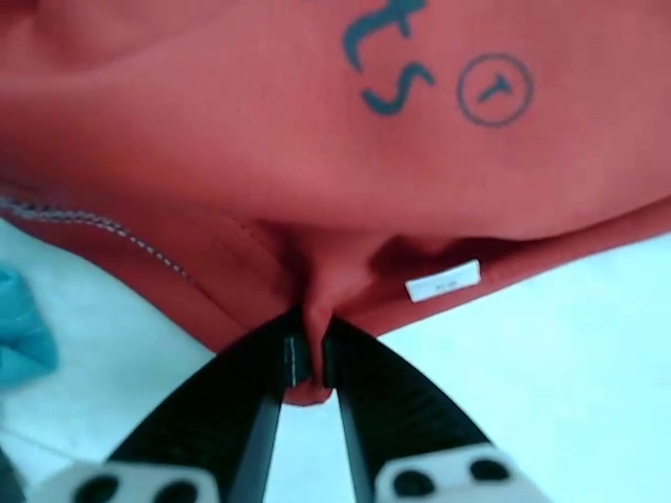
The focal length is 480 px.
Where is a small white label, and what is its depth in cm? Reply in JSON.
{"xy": [441, 282], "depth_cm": 12.1}
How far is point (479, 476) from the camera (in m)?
0.075
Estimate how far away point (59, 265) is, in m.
0.117
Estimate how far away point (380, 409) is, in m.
0.090
